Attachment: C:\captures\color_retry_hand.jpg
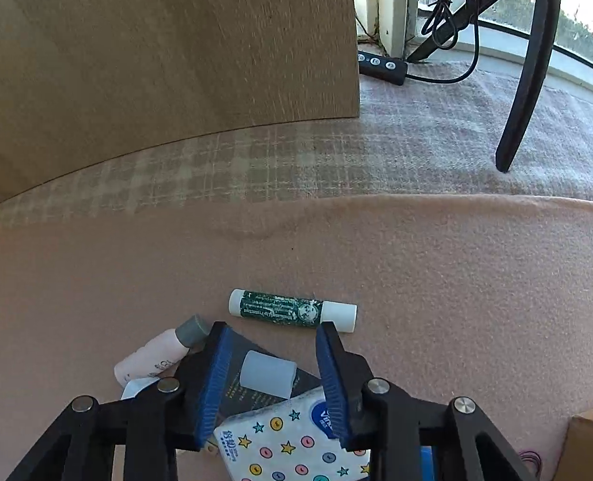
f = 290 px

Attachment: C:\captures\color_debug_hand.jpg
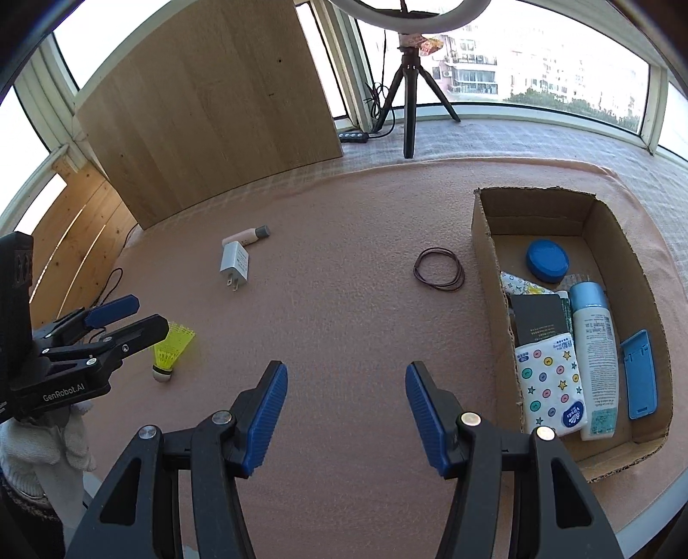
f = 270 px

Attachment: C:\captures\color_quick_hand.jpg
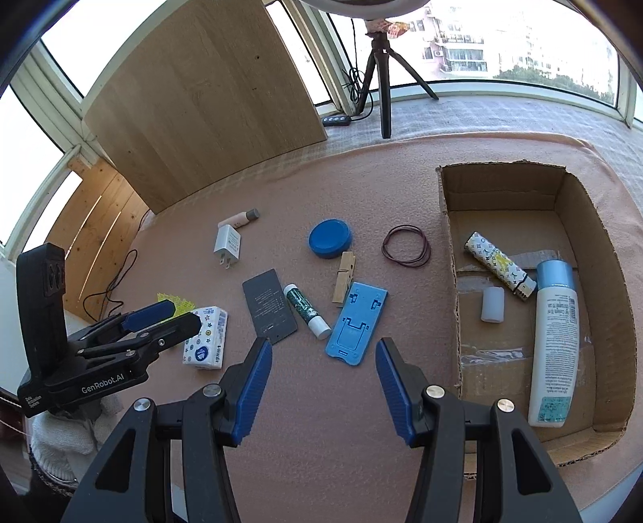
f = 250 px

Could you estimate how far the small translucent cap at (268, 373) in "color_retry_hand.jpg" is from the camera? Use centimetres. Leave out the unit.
14.1
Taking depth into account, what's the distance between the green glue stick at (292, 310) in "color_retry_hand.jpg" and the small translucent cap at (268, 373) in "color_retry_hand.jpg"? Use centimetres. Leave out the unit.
3.6
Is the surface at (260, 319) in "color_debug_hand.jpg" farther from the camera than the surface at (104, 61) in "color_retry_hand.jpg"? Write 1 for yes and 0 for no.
1
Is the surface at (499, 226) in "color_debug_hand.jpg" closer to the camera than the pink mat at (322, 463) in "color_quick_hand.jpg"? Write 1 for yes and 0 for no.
0
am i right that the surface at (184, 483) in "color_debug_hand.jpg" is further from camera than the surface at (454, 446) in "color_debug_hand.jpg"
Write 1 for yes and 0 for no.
1
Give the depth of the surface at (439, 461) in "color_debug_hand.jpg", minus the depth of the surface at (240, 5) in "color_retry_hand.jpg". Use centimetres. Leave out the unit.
-6.6
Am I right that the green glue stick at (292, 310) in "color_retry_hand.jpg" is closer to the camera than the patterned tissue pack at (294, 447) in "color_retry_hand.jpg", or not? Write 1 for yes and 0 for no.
0
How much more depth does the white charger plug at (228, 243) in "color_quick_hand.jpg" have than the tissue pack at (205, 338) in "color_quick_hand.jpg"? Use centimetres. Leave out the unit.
6.2
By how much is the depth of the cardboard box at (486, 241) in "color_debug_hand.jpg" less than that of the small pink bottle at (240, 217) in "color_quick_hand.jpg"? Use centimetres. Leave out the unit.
16.7
